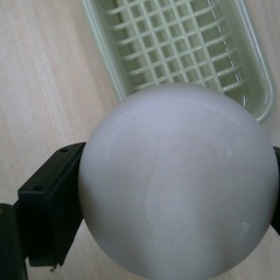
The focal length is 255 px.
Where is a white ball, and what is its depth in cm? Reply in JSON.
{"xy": [179, 178], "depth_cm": 6.9}
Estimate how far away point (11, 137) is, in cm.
17.5
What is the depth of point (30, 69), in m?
0.172
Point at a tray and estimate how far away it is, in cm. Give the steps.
Location: (180, 47)
Edges: (104, 61), (265, 61)
Apparent size = 265 − 104 = 161 px
True size ≈ 8.9 cm
Distance from the camera = focal length × true size ÷ apparent size = 255 × 8.9 ÷ 161 = 14.1 cm
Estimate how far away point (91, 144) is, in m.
0.076
